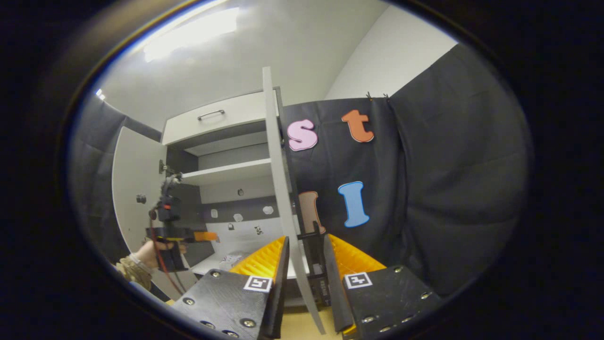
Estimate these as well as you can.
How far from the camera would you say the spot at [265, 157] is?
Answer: The camera is 71.2 cm from the spot at [265, 157].
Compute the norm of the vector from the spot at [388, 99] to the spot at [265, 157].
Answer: It comes to 103.9 cm.
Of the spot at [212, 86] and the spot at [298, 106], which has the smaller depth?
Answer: I'd say the spot at [298, 106].
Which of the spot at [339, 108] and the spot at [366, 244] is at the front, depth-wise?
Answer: It looks like the spot at [366, 244] is nearer.
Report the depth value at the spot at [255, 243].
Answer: Roughly 64.5 cm from the viewpoint.
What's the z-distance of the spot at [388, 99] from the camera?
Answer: The spot at [388, 99] sits about 91.3 cm away.
